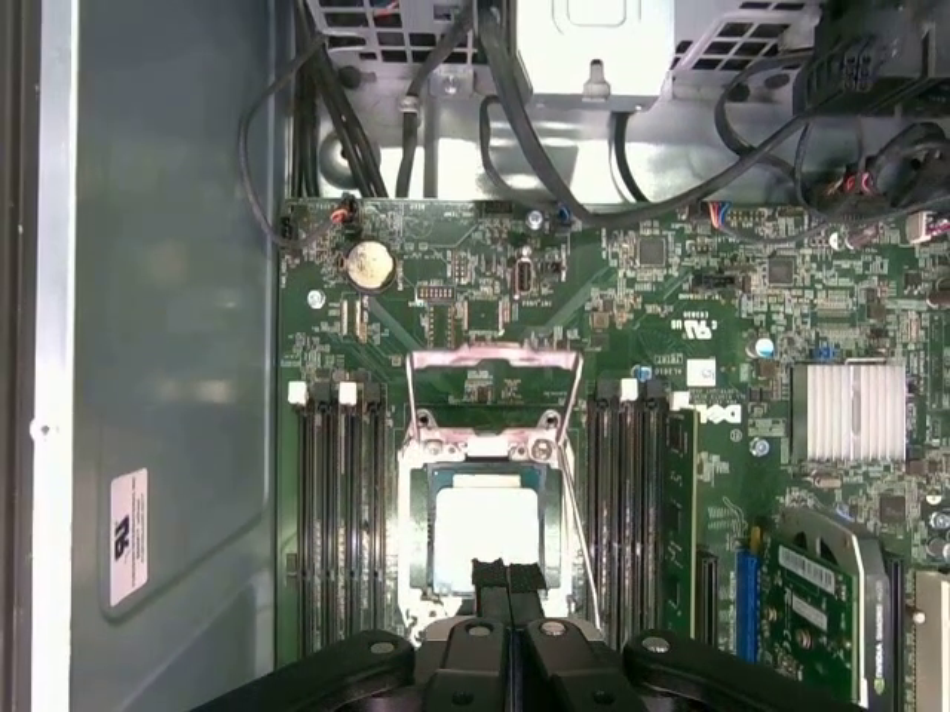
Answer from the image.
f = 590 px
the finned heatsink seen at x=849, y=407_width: 0.050 metres
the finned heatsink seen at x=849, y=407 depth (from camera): 0.253 metres
